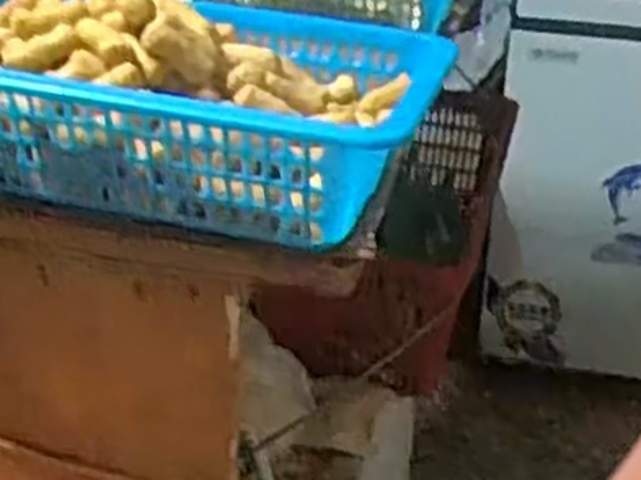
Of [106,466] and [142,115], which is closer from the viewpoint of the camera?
[142,115]

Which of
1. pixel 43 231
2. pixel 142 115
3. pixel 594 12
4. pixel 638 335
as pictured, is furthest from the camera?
pixel 638 335

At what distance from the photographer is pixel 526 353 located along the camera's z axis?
202.0 cm

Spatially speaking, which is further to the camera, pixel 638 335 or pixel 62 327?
pixel 638 335

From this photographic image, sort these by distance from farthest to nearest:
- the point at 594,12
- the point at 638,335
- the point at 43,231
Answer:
the point at 638,335 → the point at 594,12 → the point at 43,231

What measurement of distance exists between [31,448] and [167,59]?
0.228m

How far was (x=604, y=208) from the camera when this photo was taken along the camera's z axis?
1914 millimetres

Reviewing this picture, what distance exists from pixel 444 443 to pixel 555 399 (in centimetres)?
23.8

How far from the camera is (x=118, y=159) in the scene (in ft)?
1.781

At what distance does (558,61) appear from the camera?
5.957 ft

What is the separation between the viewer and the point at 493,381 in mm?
1864

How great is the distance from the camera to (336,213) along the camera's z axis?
538mm

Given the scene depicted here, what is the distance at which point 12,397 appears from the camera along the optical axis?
0.614 m

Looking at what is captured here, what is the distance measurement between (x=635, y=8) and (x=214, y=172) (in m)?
1.387

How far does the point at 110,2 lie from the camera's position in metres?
0.612

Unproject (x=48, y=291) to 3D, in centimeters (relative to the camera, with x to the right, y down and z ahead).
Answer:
(-14.4, 2.7, 58.9)

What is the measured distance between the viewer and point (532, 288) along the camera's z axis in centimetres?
194.1

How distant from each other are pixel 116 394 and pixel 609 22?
1.373 meters

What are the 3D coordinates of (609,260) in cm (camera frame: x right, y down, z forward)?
(51.0, 3.6, 194.9)

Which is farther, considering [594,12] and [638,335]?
[638,335]

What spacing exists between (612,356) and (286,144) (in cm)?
164.6

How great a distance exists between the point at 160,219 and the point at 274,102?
95 millimetres

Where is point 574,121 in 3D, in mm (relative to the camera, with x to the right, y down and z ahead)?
(425, -197, 1849)
